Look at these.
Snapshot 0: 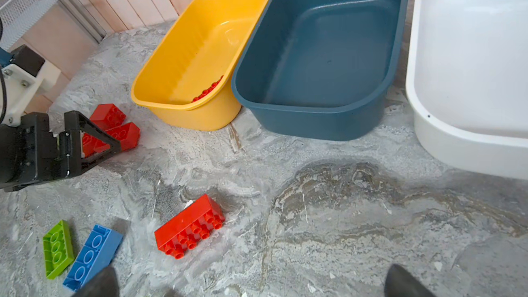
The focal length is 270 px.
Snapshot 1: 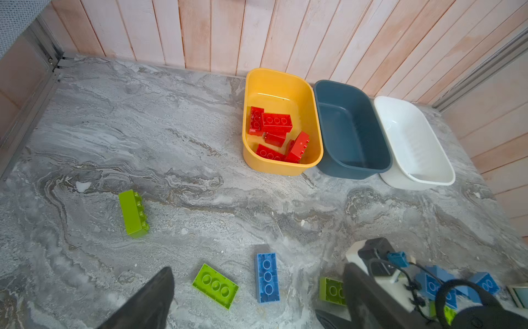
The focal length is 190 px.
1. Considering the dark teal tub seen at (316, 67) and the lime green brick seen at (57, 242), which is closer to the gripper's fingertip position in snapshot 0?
The dark teal tub.
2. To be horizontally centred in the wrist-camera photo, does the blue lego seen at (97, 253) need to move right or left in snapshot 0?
Right.
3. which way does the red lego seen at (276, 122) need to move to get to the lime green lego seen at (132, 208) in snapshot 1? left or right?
Left.
